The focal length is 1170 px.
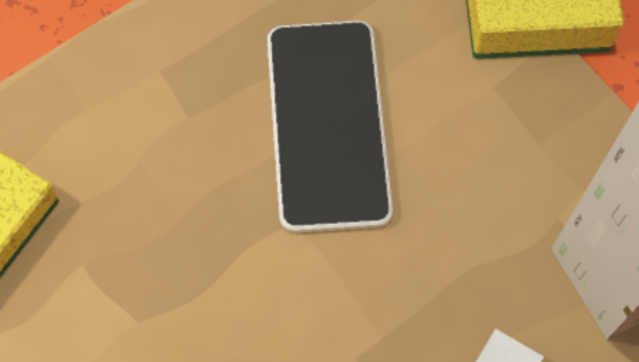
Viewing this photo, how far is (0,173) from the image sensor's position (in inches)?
27.10

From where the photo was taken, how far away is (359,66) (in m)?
0.742

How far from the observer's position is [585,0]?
731 millimetres

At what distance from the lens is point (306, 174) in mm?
712

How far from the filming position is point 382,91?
29.32 inches
